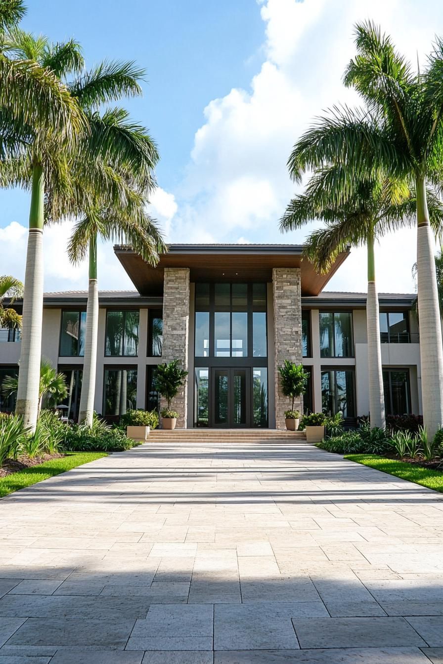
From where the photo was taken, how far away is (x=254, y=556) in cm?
385

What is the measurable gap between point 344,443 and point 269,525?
8797 millimetres

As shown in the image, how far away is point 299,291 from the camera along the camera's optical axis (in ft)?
68.4

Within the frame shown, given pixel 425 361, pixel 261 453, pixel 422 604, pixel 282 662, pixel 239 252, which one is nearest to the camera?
pixel 282 662

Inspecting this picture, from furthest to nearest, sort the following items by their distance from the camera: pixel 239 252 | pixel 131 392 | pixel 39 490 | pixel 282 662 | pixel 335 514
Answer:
pixel 131 392 → pixel 239 252 → pixel 39 490 → pixel 335 514 → pixel 282 662

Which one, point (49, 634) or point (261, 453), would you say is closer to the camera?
point (49, 634)

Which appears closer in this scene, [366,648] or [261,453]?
[366,648]

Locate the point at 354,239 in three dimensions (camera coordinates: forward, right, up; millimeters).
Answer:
(15062, 4135, 2877)

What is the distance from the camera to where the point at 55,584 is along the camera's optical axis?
3.21 metres

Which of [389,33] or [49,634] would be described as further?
[389,33]

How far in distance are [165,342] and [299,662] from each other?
60.7ft

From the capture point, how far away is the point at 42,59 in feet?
38.1

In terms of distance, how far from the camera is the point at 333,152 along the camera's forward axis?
1088 cm

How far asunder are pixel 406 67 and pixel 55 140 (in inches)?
310

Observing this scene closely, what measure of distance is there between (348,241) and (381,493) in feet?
33.4

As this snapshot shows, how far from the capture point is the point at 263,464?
10.3 m

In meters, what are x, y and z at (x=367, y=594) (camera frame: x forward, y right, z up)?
(3.01, 0.90, -1.63)

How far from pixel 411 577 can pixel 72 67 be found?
12.5 meters

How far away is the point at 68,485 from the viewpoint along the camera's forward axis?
23.9 ft

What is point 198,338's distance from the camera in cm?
2223

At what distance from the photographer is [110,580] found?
130 inches

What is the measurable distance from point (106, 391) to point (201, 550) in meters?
19.9

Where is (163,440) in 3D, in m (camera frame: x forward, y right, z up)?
(17.62, -2.11, -3.96)
